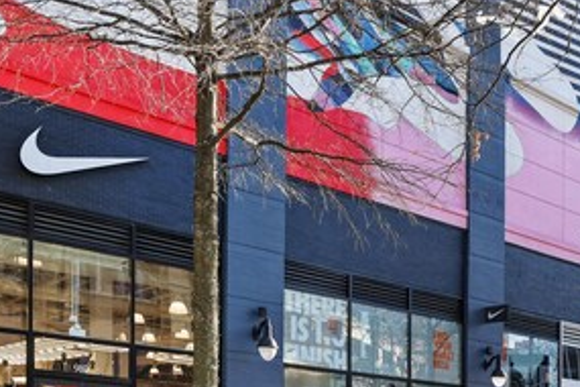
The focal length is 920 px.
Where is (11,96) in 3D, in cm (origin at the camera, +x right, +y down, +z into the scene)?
(-490, -167, 1750)

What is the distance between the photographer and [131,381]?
1898cm

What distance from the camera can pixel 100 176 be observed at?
1892 cm

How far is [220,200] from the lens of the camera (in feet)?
67.1

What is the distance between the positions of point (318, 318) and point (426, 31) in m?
16.3

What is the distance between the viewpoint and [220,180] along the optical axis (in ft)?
64.4

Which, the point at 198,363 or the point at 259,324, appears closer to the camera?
the point at 198,363

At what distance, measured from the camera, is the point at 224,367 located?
64.6ft

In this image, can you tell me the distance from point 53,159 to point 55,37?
7.06 m

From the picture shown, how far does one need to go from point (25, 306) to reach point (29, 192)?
210cm

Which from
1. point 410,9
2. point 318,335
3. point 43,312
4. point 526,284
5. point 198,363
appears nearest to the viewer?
point 410,9

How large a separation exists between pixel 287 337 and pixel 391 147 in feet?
18.9

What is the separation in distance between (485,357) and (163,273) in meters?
10.1

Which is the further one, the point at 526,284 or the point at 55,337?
the point at 526,284

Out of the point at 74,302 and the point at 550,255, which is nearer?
the point at 74,302

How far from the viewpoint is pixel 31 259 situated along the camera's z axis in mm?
17828

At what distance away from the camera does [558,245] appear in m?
28.6

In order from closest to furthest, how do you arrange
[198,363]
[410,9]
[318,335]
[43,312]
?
[410,9]
[198,363]
[43,312]
[318,335]

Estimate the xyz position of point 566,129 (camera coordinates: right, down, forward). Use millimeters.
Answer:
(8937, -2105, 29376)

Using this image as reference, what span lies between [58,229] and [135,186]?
1922mm

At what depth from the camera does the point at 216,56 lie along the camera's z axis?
35.2 ft

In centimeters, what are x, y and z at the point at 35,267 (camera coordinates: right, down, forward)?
(-469, 142, 1790)

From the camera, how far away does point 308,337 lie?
21833mm
